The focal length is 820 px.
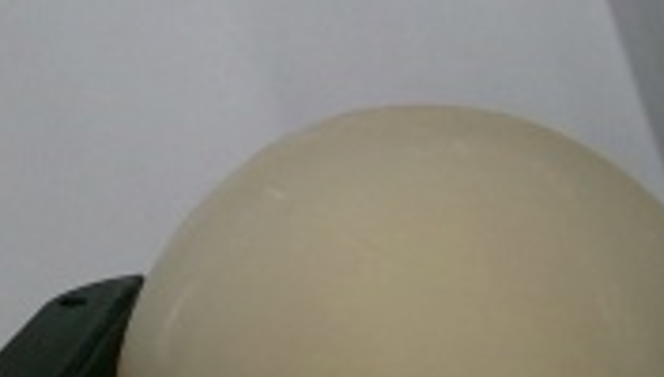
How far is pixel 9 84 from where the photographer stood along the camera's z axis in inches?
7.32

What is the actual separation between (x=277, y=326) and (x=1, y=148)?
13.4 centimetres

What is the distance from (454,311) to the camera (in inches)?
2.70

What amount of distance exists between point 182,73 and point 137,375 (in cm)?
11.7

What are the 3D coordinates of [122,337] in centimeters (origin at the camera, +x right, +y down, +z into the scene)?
(-2.2, 1.5, 8.4)

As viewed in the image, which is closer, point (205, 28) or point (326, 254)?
point (326, 254)

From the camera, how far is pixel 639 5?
0.18 meters

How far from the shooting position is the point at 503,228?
70 mm

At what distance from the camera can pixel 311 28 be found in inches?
7.22

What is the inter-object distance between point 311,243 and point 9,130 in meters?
0.13

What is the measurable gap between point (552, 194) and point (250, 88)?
0.12 m

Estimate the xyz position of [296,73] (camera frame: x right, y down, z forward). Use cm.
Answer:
(-0.8, -2.5, 18.2)

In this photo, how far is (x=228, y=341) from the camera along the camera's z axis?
2.82 inches

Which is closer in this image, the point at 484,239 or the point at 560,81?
the point at 484,239

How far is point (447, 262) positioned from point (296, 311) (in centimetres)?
1.4

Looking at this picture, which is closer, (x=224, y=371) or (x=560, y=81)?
(x=224, y=371)

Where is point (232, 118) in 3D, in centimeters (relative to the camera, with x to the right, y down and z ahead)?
(-2.2, -1.5, 18.2)

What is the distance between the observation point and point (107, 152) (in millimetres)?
182

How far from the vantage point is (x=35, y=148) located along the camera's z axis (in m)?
0.18

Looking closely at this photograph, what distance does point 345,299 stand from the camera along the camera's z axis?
70 millimetres
